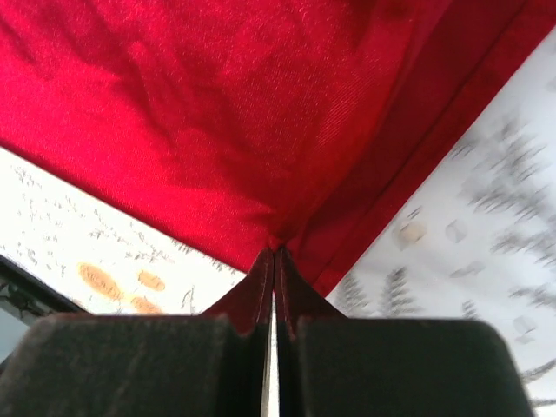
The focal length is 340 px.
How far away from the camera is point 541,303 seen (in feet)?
0.40

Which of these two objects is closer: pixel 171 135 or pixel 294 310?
pixel 294 310

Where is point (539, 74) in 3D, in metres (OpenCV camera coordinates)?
(0.063, -0.033, 0.082)

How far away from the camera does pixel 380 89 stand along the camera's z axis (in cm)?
9.8

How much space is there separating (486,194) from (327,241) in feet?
0.19

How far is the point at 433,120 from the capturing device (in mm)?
97

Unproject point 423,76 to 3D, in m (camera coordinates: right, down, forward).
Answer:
(0.039, -0.037, 0.092)

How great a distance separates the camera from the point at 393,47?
9.0 centimetres

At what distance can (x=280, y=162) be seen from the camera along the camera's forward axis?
0.13 meters

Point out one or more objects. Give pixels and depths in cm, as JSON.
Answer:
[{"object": "cloth", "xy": [261, 114], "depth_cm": 11.7}]

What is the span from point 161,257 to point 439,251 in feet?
0.47

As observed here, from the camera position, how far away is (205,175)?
5.64 inches

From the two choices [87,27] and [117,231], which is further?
[117,231]

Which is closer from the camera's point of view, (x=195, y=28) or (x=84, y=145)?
(x=195, y=28)

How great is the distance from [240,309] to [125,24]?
0.10 meters

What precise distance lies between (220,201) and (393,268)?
78 mm

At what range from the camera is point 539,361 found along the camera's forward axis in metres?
0.14

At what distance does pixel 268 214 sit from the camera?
0.14 m
